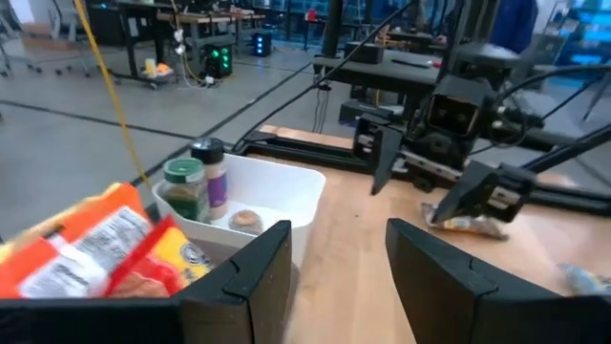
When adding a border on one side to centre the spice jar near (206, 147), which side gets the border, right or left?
Left.

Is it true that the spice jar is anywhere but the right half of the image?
Yes.

